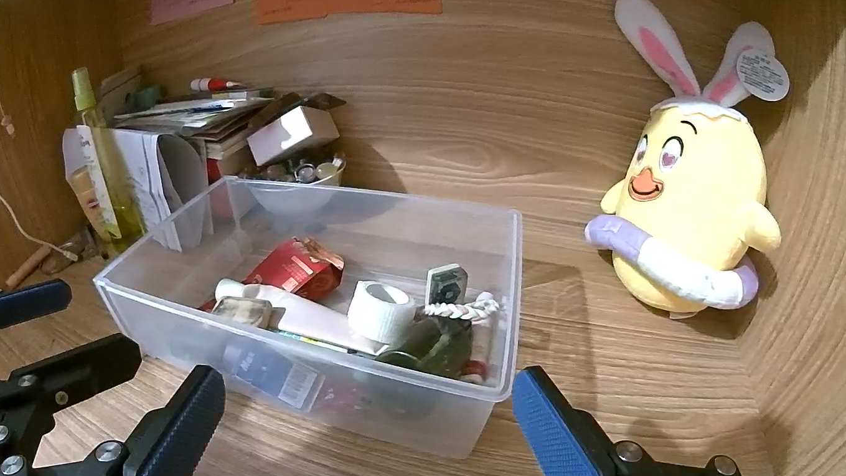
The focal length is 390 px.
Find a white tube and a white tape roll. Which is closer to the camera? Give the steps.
White tube: at (305, 317), depth ≈ 25.1 cm
White tape roll: at (381, 311), depth ≈ 22.4 cm
Compare the depths: 22.4 < 25.1
Answer: white tape roll
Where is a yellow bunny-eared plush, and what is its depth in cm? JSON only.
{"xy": [692, 187], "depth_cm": 19.0}
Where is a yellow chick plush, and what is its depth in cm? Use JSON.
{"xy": [678, 224], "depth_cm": 20.1}
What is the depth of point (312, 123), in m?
0.358
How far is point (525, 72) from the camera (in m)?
0.312
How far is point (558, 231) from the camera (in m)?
0.369
